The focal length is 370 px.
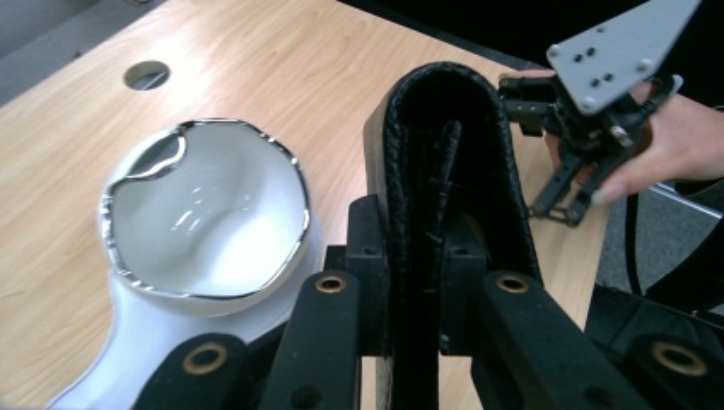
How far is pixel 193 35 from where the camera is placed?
1.512 feet

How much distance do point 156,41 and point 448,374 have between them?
48.6 cm

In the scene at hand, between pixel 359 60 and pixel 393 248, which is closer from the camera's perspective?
pixel 393 248

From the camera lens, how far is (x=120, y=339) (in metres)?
0.267

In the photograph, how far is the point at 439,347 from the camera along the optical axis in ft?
0.272

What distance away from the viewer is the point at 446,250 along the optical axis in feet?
0.261

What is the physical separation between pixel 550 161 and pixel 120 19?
157.4cm

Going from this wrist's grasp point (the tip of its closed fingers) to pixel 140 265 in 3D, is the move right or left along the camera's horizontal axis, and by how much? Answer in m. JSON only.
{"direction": "left", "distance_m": 0.151}

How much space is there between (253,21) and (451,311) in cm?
50.8

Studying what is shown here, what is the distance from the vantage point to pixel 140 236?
0.246 meters

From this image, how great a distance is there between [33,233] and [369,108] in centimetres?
33.6

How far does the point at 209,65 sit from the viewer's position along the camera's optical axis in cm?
43.5

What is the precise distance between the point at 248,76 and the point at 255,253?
233 mm

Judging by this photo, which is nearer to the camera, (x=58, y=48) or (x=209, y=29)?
(x=209, y=29)

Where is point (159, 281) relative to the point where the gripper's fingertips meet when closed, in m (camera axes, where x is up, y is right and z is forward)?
(-0.044, -0.147, 0.136)

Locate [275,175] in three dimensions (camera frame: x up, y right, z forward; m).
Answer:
(0.024, -0.069, 0.296)

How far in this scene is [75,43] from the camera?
1262 millimetres

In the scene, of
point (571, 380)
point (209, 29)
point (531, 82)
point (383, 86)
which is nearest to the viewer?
point (571, 380)

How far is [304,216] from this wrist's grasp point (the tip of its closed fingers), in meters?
0.158

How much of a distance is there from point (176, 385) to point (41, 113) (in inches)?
18.33

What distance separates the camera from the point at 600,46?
229 mm

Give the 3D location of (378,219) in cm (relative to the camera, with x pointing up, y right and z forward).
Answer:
(-0.4, 0.4, 9.6)

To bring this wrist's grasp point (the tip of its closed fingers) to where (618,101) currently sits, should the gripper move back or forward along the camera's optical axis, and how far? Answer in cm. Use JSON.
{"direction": "forward", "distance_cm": 11.8}

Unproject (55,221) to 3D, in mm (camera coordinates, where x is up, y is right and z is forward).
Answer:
(-14, -270, 323)

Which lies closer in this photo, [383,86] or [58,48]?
[383,86]

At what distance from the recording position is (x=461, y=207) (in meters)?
0.100

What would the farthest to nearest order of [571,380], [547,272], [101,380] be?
[547,272] → [101,380] → [571,380]
